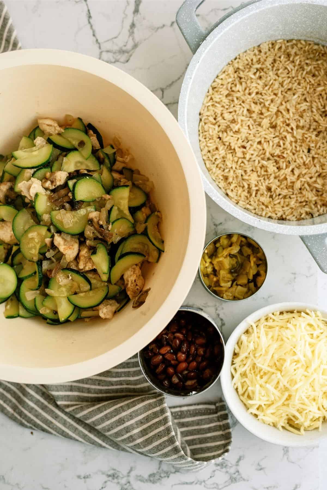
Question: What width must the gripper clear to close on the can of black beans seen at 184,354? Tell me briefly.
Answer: Looks like 8.0cm.

